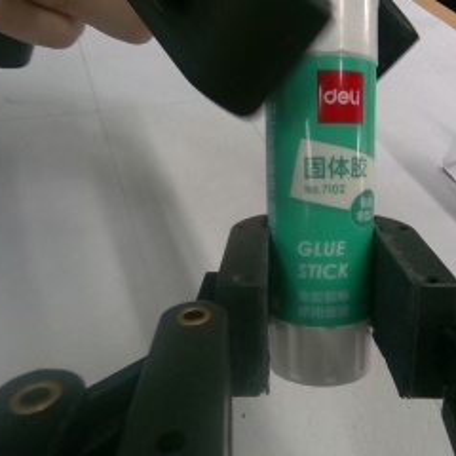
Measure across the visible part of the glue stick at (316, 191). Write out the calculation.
Physical size ≈ 2.2 cm
Opposite edges: (268, 191), (373, 193)
Size in the image = sqrt((373 - 268)^2 + (193 - 191)^2) = 105 px
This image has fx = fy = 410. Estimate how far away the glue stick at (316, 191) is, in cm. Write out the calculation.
Depth = focal length * physical size / size in the image = 410 * 2.2 / 105 = 8.6 cm
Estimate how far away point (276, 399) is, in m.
0.159
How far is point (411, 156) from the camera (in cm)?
28.1
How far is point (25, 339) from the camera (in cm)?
15.9
